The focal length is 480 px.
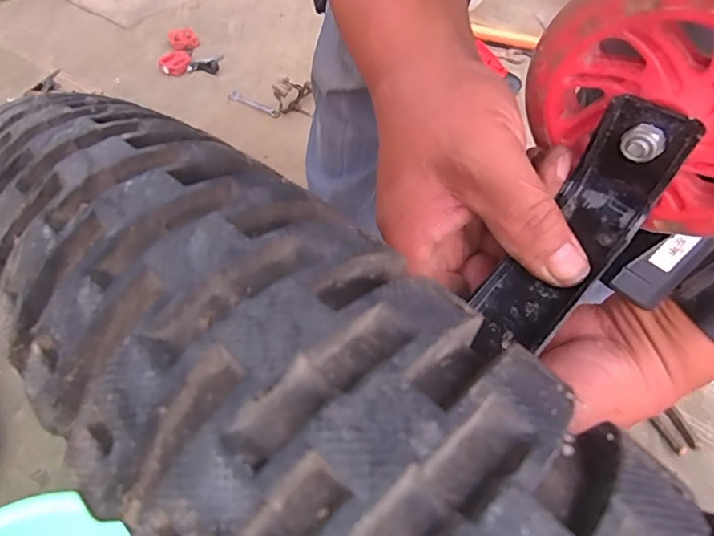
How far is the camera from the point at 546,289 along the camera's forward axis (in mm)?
200

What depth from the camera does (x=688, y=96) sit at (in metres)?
0.18

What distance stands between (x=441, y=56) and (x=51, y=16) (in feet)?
5.62

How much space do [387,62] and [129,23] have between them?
1507 mm

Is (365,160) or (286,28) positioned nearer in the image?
(365,160)

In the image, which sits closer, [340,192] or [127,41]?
[340,192]

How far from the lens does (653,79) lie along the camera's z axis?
0.598ft

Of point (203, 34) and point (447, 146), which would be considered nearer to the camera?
point (447, 146)

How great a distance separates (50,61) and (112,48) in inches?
6.76

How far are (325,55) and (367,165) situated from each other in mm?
154

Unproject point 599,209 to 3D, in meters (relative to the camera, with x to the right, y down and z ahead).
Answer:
(0.102, -0.025, 0.214)

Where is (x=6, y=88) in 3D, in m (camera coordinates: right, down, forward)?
(-0.932, -0.476, 1.217)

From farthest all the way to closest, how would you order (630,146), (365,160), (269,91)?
(269,91) > (365,160) > (630,146)

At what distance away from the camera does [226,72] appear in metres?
1.24

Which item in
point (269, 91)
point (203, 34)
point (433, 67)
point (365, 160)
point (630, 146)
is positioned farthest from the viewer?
point (203, 34)

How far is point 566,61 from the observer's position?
0.20 metres

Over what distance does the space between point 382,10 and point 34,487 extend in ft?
2.49

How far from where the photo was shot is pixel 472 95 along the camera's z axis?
197 mm

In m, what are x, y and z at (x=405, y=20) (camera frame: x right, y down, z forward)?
(0.021, -0.108, 0.213)

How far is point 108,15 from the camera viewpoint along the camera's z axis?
1.42m

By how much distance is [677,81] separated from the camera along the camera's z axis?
17.8cm

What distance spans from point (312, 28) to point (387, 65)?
4.095 feet

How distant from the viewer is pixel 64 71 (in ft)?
4.12
